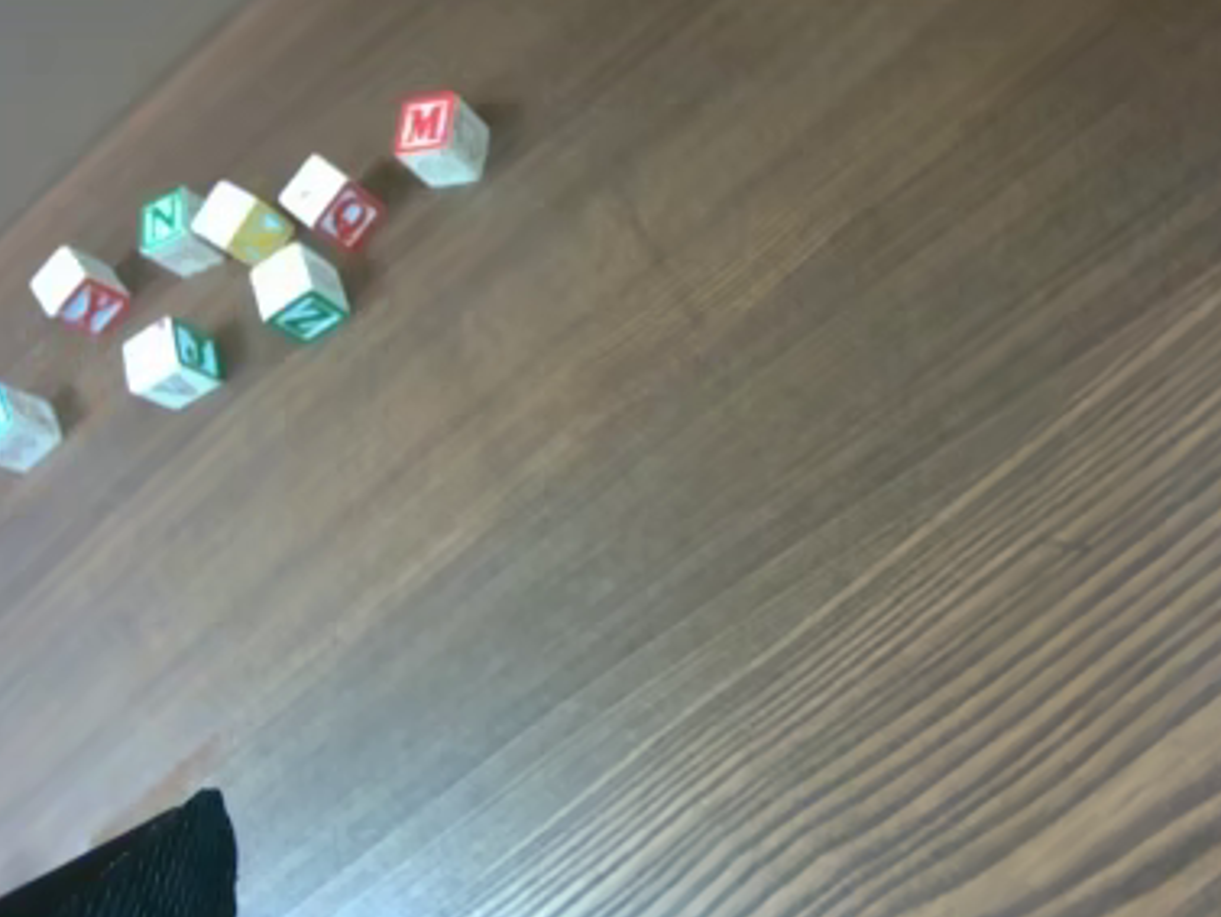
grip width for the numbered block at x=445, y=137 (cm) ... 4.1
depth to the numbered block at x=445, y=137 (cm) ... 48.2
